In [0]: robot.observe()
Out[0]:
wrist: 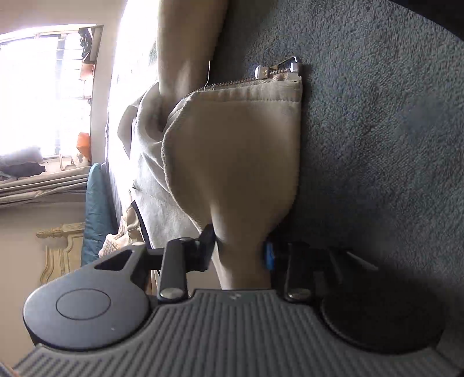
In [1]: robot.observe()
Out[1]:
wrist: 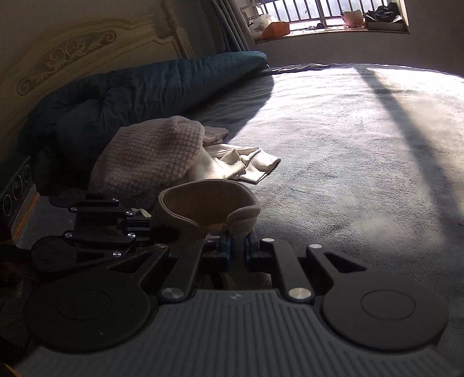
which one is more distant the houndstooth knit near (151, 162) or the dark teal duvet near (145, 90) the dark teal duvet
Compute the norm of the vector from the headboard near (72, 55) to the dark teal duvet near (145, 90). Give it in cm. 69.0 centimeters
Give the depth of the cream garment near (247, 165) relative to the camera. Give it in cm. 50.1 centimeters
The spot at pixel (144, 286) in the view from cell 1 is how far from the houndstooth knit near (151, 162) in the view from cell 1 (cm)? 43.9 centimeters
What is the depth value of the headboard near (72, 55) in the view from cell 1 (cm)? 85.4 centimeters
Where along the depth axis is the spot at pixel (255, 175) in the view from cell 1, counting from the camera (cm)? 47.2 centimeters
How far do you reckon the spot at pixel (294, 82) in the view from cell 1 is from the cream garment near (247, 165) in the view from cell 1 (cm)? 58.4 centimeters
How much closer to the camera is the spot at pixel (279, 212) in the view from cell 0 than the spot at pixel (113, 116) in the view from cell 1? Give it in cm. 59.4 centimeters
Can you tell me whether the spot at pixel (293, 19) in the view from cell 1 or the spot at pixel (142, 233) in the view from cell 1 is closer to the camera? the spot at pixel (142, 233) in the view from cell 1
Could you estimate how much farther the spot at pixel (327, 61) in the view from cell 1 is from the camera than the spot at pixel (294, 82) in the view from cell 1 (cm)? 54.7 centimeters
